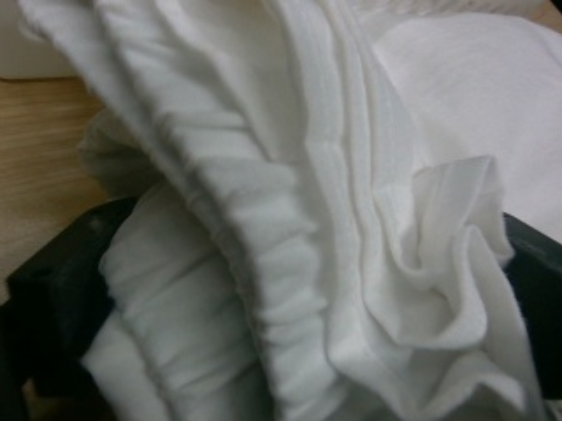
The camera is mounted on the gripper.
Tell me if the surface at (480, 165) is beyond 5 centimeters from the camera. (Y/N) Y
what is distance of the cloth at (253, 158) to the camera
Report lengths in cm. approximately 5.9 centimeters
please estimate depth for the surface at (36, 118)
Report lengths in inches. approximately 4.0 inches
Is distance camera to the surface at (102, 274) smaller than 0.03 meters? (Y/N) N
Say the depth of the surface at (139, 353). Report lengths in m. approximately 0.062 meters
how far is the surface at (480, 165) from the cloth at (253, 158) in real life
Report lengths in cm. approximately 4.5 centimeters
